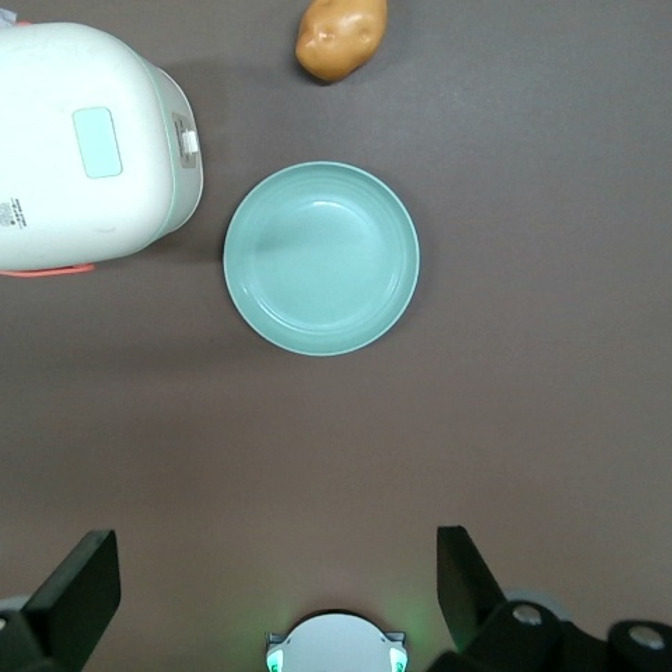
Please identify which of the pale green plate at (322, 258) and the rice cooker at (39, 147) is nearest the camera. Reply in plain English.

The closer one is the rice cooker.

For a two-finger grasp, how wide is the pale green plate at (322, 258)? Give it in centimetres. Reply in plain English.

Approximately 19.9 centimeters.

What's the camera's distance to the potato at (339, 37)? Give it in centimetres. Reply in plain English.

Roughly 45.7 centimeters from the viewpoint.

